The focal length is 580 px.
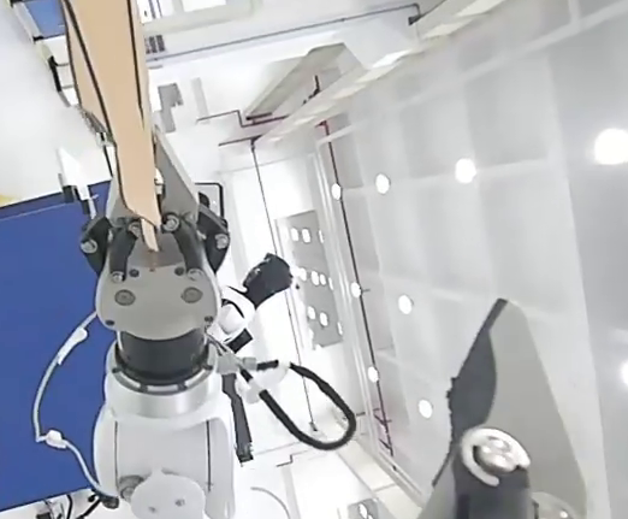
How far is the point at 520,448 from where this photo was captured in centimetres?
9.3

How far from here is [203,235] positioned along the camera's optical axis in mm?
322

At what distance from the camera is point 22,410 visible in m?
1.095

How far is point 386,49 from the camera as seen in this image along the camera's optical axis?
17.409ft

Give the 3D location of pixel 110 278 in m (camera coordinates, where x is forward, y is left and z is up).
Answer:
(0.312, 0.114, -0.011)

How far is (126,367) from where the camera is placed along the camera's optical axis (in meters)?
0.358

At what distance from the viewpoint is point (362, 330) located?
7171 mm

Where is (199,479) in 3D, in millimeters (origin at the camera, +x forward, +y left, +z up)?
(385, 78, -153)

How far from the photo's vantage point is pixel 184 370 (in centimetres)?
35.6

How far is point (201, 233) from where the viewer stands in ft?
1.051

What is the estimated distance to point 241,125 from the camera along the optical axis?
683.0 centimetres
